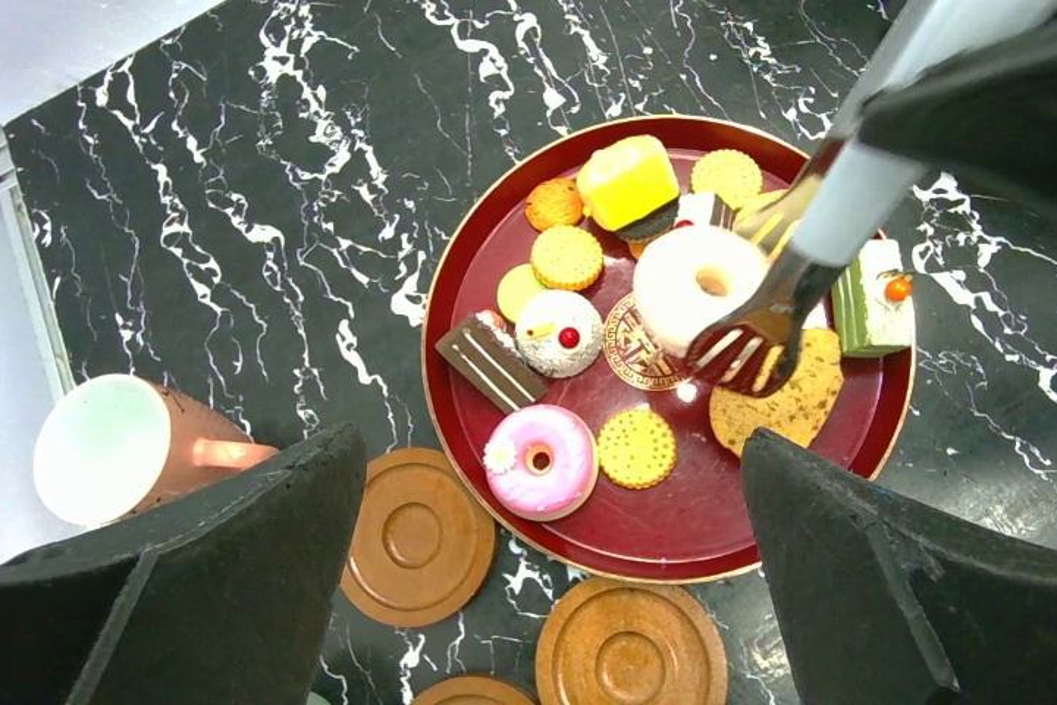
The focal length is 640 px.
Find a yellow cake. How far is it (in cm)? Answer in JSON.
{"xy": [626, 176], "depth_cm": 39.5}
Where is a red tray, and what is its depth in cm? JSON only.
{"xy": [661, 535], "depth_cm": 38.2}
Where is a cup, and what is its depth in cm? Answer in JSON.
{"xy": [134, 444], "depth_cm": 35.3}
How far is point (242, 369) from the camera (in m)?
0.457
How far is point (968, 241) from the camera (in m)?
0.404
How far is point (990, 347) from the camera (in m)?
0.386
